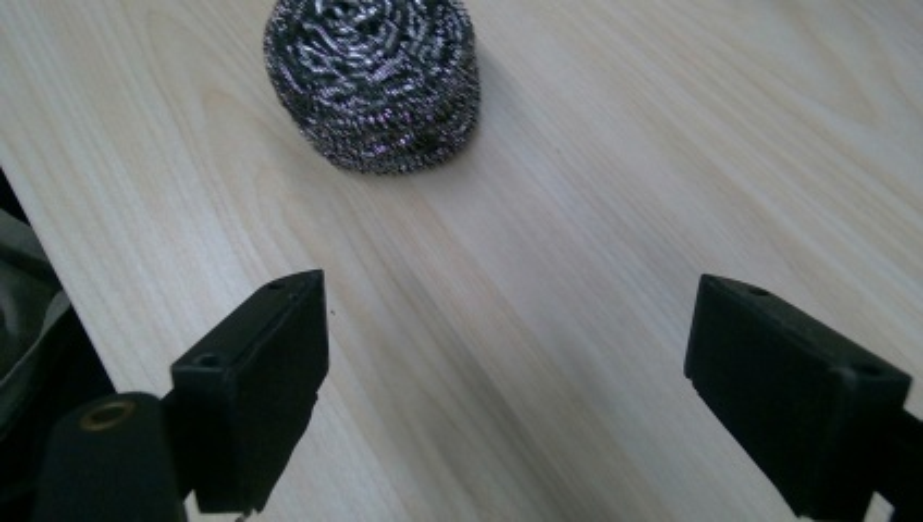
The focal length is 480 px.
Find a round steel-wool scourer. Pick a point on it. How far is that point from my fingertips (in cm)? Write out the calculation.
Where the fingertips would meet: pixel (498, 288), depth ≈ 11.2 cm
Round steel-wool scourer: pixel (371, 59), depth ≈ 11.7 cm
Ahead = object depth − fingertip depth = 11.7 − 11.2 = 0.5 cm
Right of the fingertips ≈ -3.1 cm
Down from the fingertips ≈ -5.7 cm
Total distance = √(ahead² + right² + down²) = √(0.5² + (-3.1)² + (-5.7)²) = 6.5 cm
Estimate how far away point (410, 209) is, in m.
0.149
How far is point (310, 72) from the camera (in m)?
0.119
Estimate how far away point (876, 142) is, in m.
0.150
